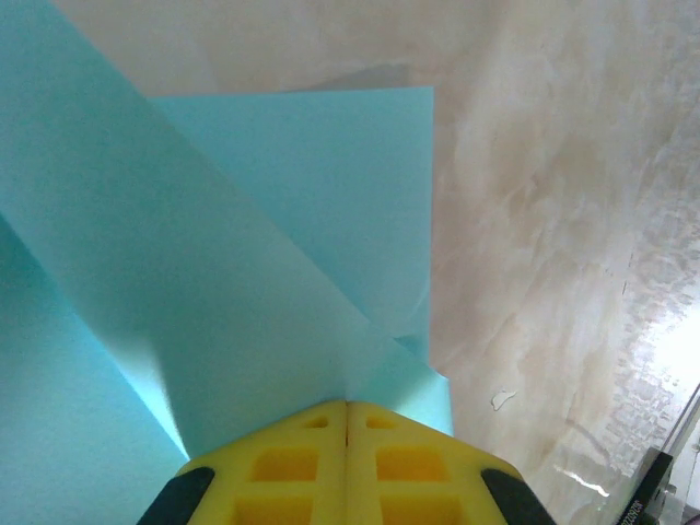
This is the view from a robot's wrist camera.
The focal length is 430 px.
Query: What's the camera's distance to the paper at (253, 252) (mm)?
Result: 69 millimetres.
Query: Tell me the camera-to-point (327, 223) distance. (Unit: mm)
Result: 81 millimetres.
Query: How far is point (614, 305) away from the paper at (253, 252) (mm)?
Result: 203 millimetres.
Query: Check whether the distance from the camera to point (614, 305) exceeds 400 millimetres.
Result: No.
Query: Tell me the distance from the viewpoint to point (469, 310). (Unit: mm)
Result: 121 millimetres.
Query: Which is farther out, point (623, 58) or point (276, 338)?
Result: Point (623, 58).
